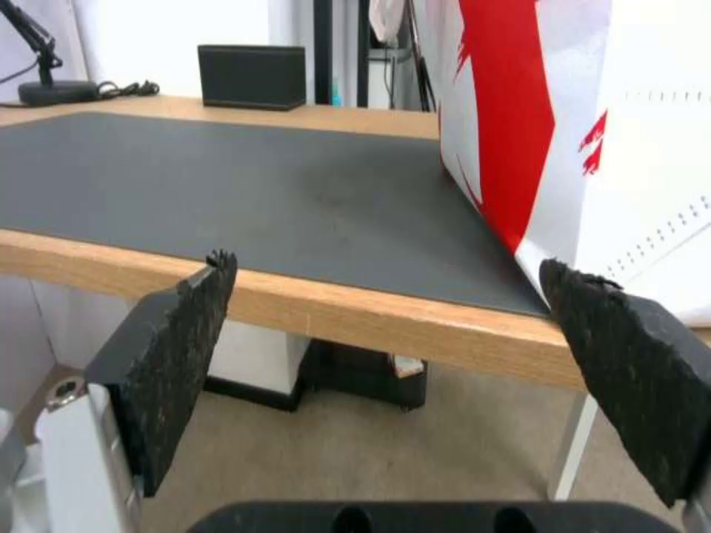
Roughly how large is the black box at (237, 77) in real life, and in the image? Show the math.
Physical size ~ 22.2 cm
Endpoints: (201, 77), (305, 78)
Size in the image = sqrt((305 - 201)**2 + (78 - 77)**2) = 104 px
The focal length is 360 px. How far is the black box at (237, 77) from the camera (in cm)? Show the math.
Distance = focal length * physical size / size in the image = 360 * 22.2 / 104 = 76.8 cm
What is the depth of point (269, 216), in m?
0.31
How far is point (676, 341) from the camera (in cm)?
8.0
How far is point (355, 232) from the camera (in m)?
0.29
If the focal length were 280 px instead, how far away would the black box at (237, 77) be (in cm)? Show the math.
Distance = focal length * physical size / size in the image = 280 * 22.2 / 104 = 59.8 cm
